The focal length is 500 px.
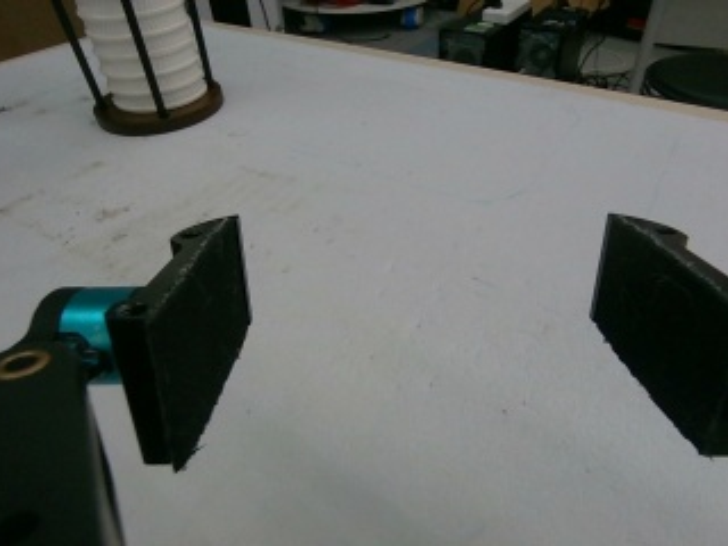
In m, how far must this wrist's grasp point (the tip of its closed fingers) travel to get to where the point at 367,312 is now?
0.13

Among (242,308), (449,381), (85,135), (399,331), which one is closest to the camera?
(242,308)

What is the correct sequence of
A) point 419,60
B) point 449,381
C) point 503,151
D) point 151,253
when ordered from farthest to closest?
point 419,60
point 503,151
point 151,253
point 449,381

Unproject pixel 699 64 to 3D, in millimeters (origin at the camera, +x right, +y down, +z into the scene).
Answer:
(715, -444, 1020)

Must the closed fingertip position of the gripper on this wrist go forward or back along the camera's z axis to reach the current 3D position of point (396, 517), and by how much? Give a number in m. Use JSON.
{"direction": "forward", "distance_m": 0.052}

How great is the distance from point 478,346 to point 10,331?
223mm

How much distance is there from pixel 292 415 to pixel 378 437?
0.04 metres

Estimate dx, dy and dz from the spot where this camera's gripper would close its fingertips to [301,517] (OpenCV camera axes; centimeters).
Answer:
(-3.4, 7.6, 5.5)

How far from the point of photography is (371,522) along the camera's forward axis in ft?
0.54

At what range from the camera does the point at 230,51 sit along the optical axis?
0.56 m

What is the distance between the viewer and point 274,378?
0.21 meters

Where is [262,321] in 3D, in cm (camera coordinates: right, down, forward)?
(-4.8, 2.3, 23.7)

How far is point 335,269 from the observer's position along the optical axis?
0.26 meters

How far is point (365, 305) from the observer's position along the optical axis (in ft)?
0.79

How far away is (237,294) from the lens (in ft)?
0.37

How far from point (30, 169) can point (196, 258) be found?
0.36m

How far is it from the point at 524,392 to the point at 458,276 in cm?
7.3

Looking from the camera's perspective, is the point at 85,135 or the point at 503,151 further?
the point at 85,135

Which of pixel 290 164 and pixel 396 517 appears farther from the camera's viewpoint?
pixel 290 164

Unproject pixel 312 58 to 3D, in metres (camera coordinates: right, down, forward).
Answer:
(-0.054, -0.230, 0.528)

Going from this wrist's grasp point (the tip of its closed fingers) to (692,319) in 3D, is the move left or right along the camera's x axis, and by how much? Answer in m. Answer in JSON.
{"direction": "right", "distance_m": 0.041}

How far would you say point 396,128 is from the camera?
0.38 m

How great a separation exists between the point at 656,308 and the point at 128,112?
1.405 feet

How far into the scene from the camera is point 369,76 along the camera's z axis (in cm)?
47.5

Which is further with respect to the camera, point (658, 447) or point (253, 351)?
point (253, 351)

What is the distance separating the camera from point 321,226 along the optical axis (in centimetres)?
29.2

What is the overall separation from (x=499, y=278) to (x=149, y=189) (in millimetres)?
238
